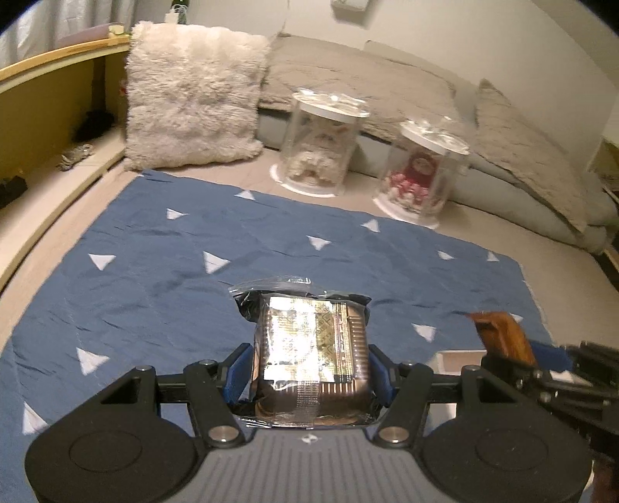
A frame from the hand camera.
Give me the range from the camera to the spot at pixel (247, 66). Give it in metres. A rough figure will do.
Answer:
0.54 m.
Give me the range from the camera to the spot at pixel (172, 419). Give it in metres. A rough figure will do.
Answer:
0.25 m.
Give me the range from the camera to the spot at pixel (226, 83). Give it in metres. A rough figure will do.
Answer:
0.52 m.
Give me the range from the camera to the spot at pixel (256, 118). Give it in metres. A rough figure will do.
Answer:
0.67 m.
